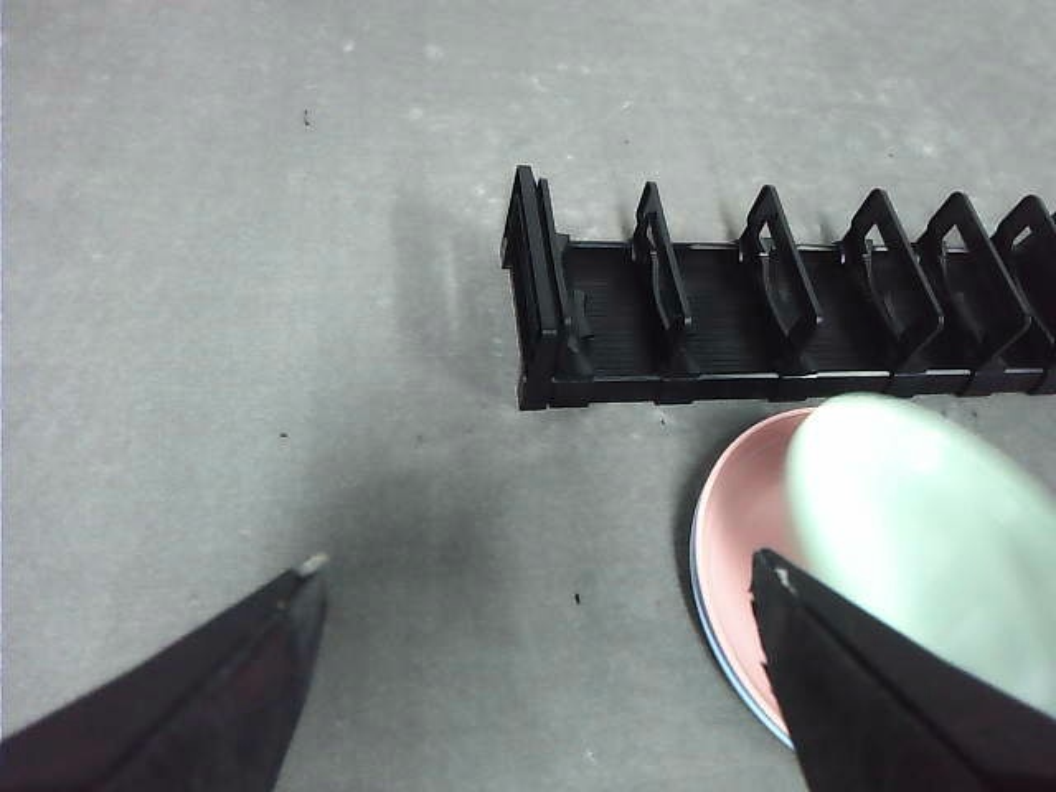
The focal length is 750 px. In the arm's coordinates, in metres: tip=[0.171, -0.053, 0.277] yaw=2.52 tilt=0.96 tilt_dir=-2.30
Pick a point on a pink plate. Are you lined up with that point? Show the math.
Pink plate: pixel (743, 513)
Spot straight below the gripper: (451, 783)
Gap right in the image ≈ 0.149 m
Gap up in the image ≈ 0.132 m
Image right, in the arm's axes = (cos(yaw), sin(yaw)) = (cos(2.52), sin(2.52)) = (-0.813, 0.582)
Image up, in the arm's axes = (-sin(yaw), cos(yaw)) = (-0.582, -0.813)
Move = gap right × image right + gap up × image up = 0.149 × (-0.813, 0.582) + 0.132 × (-0.582, -0.813) = (-0.198, -0.021) m
New position = tip + move = (0.171, -0.053) + (-0.198, -0.021) = (-0.027, -0.074) m
Length of the move = √((-0.198)² + (-0.021)²) = 0.199 m
Lined up (within 0.02 m)? 0.199 ≥ 0.02, so no
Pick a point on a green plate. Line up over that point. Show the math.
Green plate: pixel (924, 528)
Spot straight below the gripper: (451, 783)
Gap right in the image ≈ 0.234 m
Gap up in the image ≈ 0.117 m
Image right, in the arm's axes = (cos(yaw), sin(yaw)) = (cos(2.52), sin(2.52)) = (-0.813, 0.582)
Image up, in the arm's axes = (-sin(yaw), cos(yaw)) = (-0.582, -0.813)
Move = gap right × image right + gap up × image up = 0.234 × (-0.813, 0.582) + 0.117 × (-0.582, -0.813) = (-0.258, 0.041) m
New position = tip + move = (0.171, -0.053) + (-0.258, 0.041) = (-0.087, -0.012) m
Length of the move = √((-0.258)² + 0.041²) = 0.261 m
Already lined up (within 0.02 m)? 0.261 ≥ 0.02, so no
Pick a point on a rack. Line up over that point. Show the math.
Rack: pixel (776, 315)
Spot straight below the gripper: (451, 783)
Gap right in the image ≈ 0.181 m
Gap up in the image ≈ 0.257 m
Image right, in the arm's axes = (cos(yaw), sin(yaw)) = (cos(2.52), sin(2.52)) = (-0.813, 0.582)
Image up, in the arm's axes = (-sin(yaw), cos(yaw)) = (-0.582, -0.813)
Move = gap right × image right + gap up × image up = 0.181 × (-0.813, 0.582) + 0.257 × (-0.582, -0.813) = (-0.297, -0.104) m
New position = tip + move = (0.171, -0.053) + (-0.297, -0.104) = (-0.126, -0.157) m
Length of the move = √((-0.297)² + (-0.104)²) = 0.315 m
Already lined up (within 0.02 m)? 0.315 ≥ 0.02, so no
